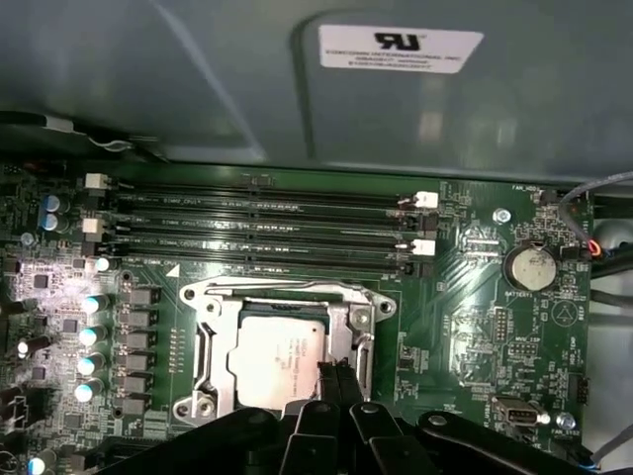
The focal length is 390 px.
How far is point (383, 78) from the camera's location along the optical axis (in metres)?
0.09

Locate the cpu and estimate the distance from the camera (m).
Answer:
(272,359), 0.180 m

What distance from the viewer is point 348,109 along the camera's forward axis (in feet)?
0.37

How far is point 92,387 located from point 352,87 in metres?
0.18

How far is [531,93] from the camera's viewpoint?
3.70 inches

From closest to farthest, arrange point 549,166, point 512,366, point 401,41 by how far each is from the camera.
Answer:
1. point 401,41
2. point 549,166
3. point 512,366

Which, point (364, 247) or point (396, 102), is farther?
point (364, 247)

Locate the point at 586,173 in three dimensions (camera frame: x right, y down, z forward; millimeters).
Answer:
(119, -31, 170)

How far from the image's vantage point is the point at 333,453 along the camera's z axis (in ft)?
0.28

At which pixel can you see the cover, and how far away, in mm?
[358, 321], 181 mm

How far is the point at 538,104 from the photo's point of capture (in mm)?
100

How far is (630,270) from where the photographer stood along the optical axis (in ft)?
0.66

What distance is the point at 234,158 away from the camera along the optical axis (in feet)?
0.61

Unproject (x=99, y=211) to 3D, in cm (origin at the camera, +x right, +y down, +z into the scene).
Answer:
(-9.7, -1.5, 17.6)

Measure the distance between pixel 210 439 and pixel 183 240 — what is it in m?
0.11

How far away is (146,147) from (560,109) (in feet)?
0.54

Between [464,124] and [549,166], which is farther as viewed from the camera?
[549,166]

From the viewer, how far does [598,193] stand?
0.640 ft

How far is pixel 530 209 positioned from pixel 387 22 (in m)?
0.15
